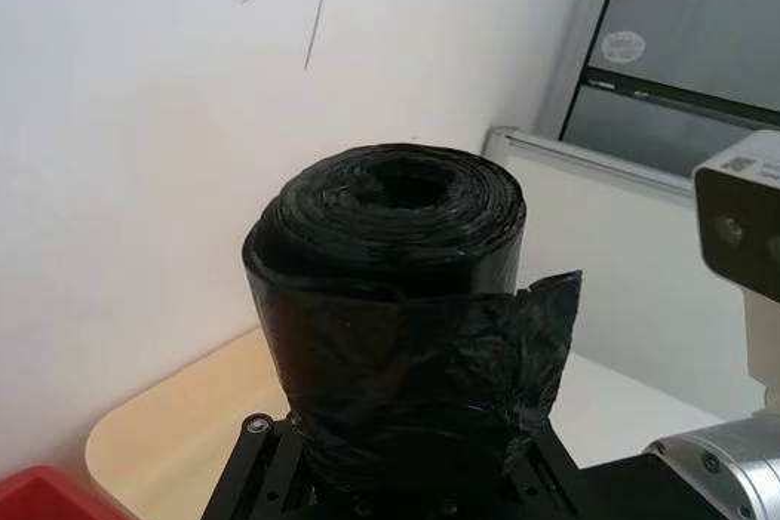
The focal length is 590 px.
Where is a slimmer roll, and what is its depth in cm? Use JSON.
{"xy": [421, 368], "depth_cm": 9.8}
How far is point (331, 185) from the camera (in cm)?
10.7
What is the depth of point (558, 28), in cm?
87.6
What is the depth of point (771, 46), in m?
0.819
